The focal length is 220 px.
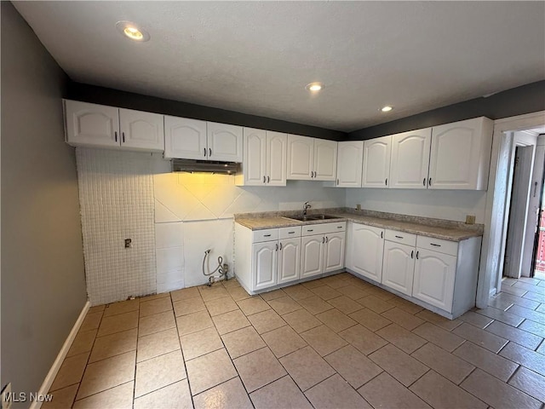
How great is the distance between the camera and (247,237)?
285cm

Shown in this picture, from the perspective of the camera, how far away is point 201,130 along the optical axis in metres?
2.59

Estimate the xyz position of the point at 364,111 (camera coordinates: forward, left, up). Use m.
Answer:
(2.97, -1.22, 1.24)

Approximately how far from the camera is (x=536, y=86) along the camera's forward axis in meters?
2.11

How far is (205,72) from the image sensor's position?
79.0 inches

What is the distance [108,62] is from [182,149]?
3.06 feet

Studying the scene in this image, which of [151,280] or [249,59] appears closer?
[249,59]

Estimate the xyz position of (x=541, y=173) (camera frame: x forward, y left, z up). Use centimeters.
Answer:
(328, -395, 46)

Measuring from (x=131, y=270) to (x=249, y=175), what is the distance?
6.02 feet

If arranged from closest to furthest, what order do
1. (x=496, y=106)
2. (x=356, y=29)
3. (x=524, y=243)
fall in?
1. (x=356, y=29)
2. (x=496, y=106)
3. (x=524, y=243)

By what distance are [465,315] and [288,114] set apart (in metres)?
3.23

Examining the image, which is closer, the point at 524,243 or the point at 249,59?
the point at 249,59

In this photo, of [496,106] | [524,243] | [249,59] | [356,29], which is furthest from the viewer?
[524,243]

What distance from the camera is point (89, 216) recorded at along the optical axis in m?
2.41

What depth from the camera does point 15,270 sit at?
49.4 inches

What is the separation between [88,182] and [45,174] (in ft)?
2.62

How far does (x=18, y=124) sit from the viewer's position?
132 centimetres

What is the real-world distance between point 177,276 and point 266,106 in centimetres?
251

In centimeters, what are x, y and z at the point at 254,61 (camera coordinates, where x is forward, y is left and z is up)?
(182, 15, 116)

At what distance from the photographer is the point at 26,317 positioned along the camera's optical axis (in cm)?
134

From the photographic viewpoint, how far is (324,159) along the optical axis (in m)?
3.58

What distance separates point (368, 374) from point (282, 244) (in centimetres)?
159

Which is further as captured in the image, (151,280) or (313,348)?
(151,280)
